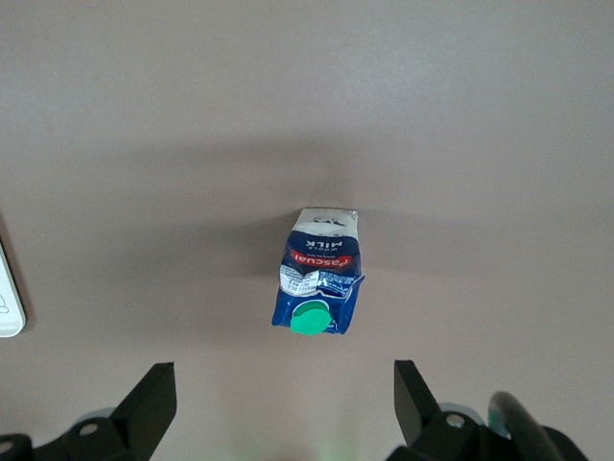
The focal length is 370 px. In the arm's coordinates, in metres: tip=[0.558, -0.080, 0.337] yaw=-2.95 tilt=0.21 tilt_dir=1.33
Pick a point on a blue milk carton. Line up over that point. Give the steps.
Blue milk carton: pixel (320, 276)
Where the gripper would land: (321, 198)
Offset right in the image ≈ 0.009 m
Offset up in the image ≈ -0.019 m
Image right, in the arm's axes = (cos(yaw), sin(yaw)) = (cos(-2.95), sin(-2.95)) = (-0.982, -0.190)
Image up, in the arm's axes = (-sin(yaw), cos(yaw)) = (0.190, -0.982)
Move = offset right · image right + offset up · image up = 0.009 · (-0.982, -0.190) + (-0.019) · (0.190, -0.982) = (-0.012, 0.017) m
Target = tip + move = (0.558, -0.080) + (-0.012, 0.017) = (0.546, -0.063) m
Distance to move = √((-0.012)² + 0.017²) = 0.021 m
Lined up before moving (within 0.02 m)? 0.021 ≥ 0.02, so no
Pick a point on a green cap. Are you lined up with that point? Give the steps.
Green cap: pixel (310, 321)
Where the gripper would land: (321, 198)
Offset right in the image ≈ 0.000 m
Offset up in the image ≈ -0.059 m
Image right, in the arm's axes = (cos(yaw), sin(yaw)) = (cos(-2.95), sin(-2.95)) = (-0.982, -0.190)
Image up, in the arm's axes = (-sin(yaw), cos(yaw)) = (0.190, -0.982)
Move = offset right · image right + offset up · image up = 0.000 · (-0.982, -0.190) + (-0.059) · (0.190, -0.982) = (-0.011, 0.058) m
Target = tip + move = (0.558, -0.080) + (-0.011, 0.058) = (0.547, -0.022) m
Distance to move = √((-0.011)² + 0.058²) = 0.059 m
Lined up (within 0.02 m)? 0.059 ≥ 0.02, so no
